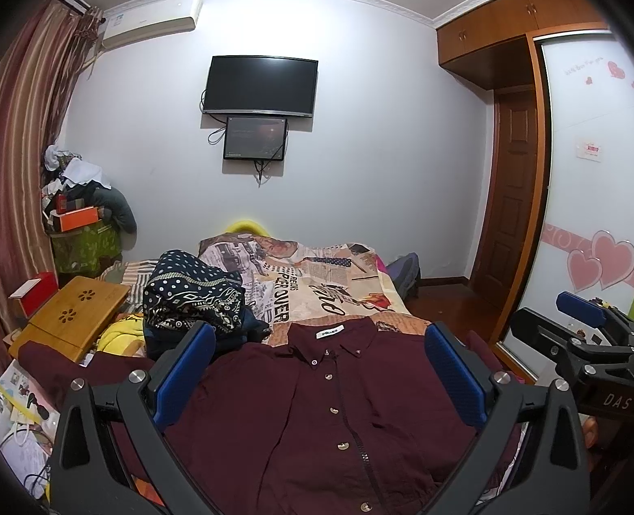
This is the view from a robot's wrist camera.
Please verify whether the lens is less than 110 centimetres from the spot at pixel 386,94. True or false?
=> false
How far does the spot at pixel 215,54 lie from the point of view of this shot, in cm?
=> 117.3 centimetres, roughly.
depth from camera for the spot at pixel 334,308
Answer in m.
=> Roughly 0.615 metres.
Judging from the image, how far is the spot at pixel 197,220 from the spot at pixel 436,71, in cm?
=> roughly 225.6 centimetres
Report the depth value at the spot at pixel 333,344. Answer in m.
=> 0.478 metres, roughly.
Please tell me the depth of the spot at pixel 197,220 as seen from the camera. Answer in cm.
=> That's 156.4 centimetres.
